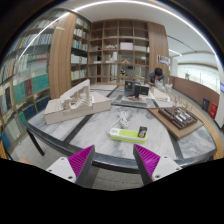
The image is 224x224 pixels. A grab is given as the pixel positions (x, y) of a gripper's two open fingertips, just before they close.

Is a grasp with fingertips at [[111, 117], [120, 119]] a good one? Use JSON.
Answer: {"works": false, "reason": "finger_hits_object"}

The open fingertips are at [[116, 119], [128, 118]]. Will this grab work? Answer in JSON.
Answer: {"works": true}

